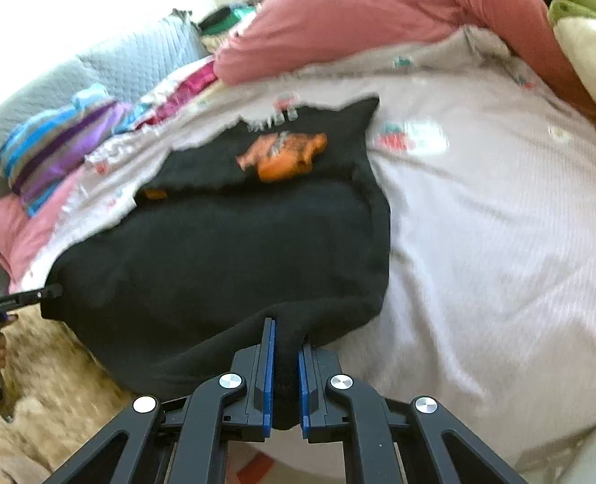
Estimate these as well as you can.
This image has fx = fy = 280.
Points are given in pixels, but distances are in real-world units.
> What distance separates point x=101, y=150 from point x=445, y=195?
94.4 centimetres
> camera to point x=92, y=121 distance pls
72.2 centimetres
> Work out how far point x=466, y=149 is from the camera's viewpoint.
25.3 centimetres
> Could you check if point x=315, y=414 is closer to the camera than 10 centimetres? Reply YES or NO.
YES
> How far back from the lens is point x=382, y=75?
46.7 centimetres
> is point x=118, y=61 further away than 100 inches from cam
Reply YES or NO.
NO
